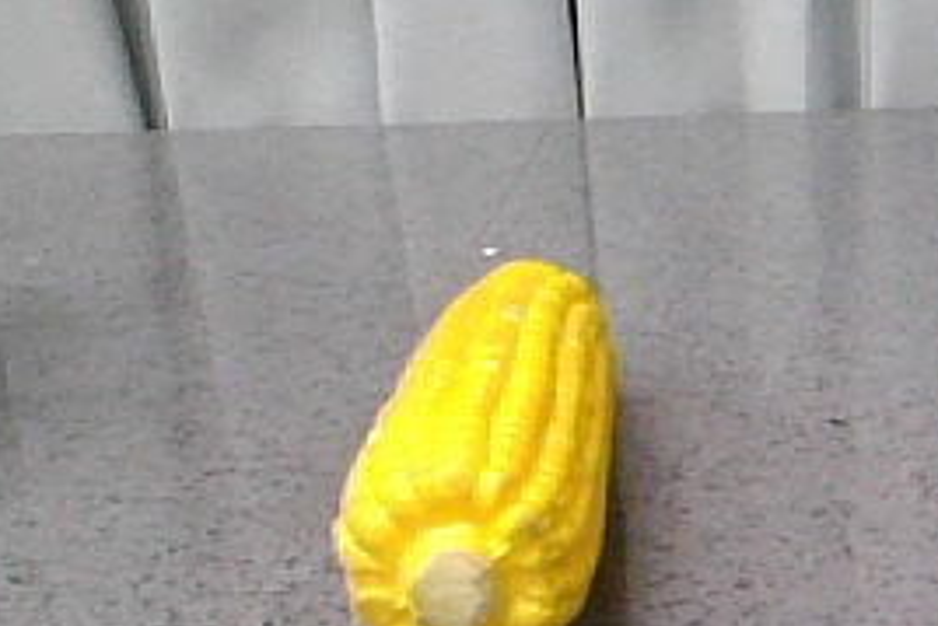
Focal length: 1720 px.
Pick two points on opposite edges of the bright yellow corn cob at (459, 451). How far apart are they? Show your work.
Actual span ≈ 4.9 cm
Opposite edges: (378, 417), (603, 513)
Apparent span = √((603 − 378)² + (513 − 417)²) = 245 px
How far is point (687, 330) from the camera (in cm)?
51.0
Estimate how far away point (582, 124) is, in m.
0.76
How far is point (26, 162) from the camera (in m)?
0.74
